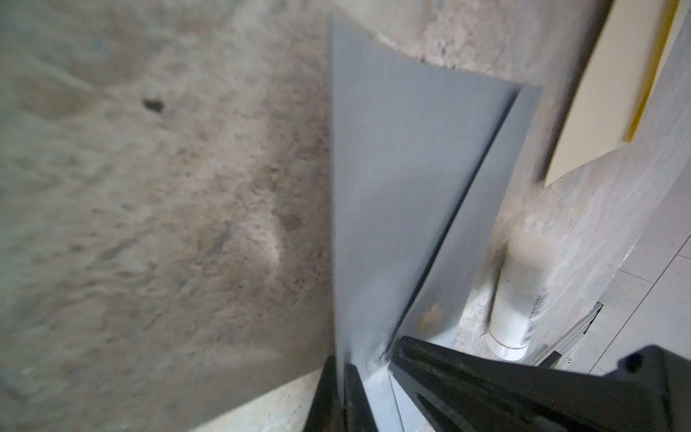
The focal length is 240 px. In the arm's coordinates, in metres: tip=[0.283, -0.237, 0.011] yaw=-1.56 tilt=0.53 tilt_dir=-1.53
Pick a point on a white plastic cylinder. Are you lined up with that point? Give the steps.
White plastic cylinder: at (531, 252)
Where the gripper would land: (325, 360)
Gap right in the image ≈ 0.125 m
Gap up in the image ≈ 0.017 m
Image right, in the arm's axes = (cos(yaw), sin(yaw)) = (cos(-1.56), sin(-1.56)) = (0.011, -1.000)
Image up, in the arm's axes = (-sin(yaw), cos(yaw)) = (1.000, 0.011)
Move = gap right * image right + gap up * image up = 0.125 * (0.011, -1.000) + 0.017 * (1.000, 0.011) = (0.018, -0.125) m
New position = tip + move = (0.283, -0.237) + (0.018, -0.125) = (0.301, -0.362) m
Length of the move = sqrt(0.018^2 + (-0.125)^2) = 0.126 m
Lined up (within 0.02 m)? 0.126 >= 0.02, so no
